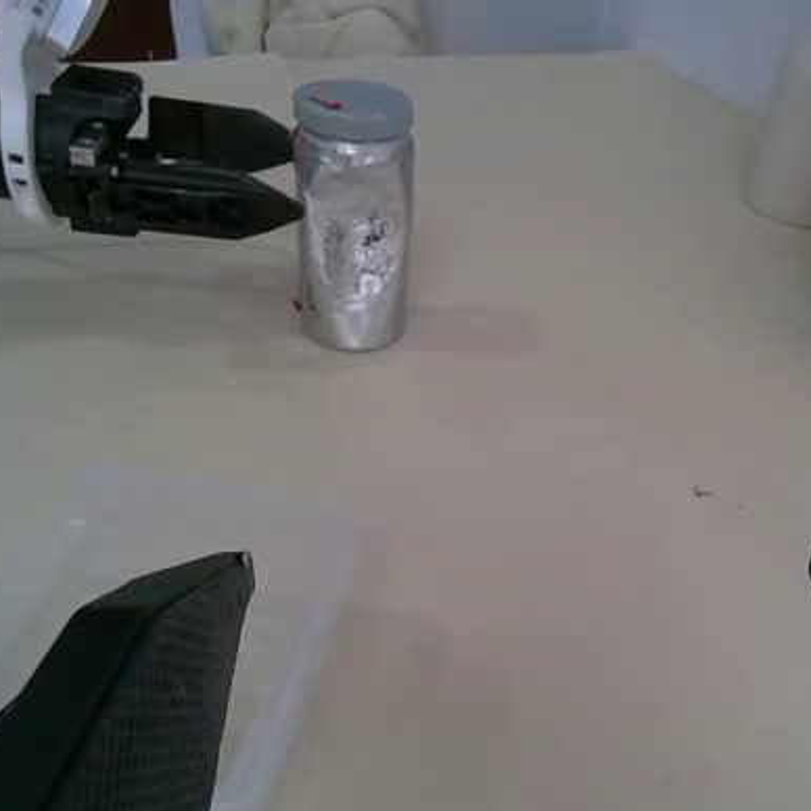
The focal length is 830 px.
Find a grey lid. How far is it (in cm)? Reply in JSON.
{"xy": [345, 109], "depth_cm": 32.4}
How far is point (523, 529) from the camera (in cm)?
30.4
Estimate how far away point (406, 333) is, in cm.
40.5
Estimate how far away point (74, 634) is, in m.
0.073
